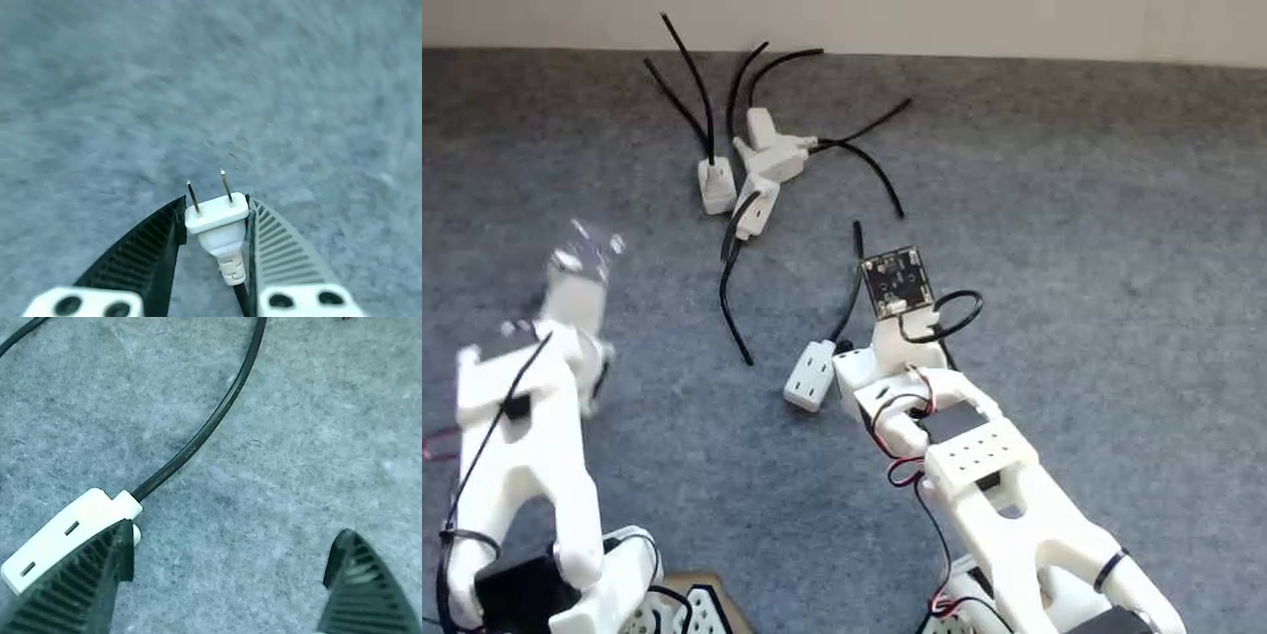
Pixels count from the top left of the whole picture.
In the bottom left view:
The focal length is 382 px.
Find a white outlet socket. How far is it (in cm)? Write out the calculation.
Position in the image: (66, 541)
Edges: (2, 576), (128, 492)
Size in the image = sqrt((128 - 2)^2 + (576 - 492)^2) = 151 px
True size ≈ 5.8 cm
Depth = focal length * true size / size in the image = 382 * 5.8 / 151 = 14.7 cm
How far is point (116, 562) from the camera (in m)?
0.108
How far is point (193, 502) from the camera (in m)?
0.171
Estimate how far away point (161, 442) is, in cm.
18.1
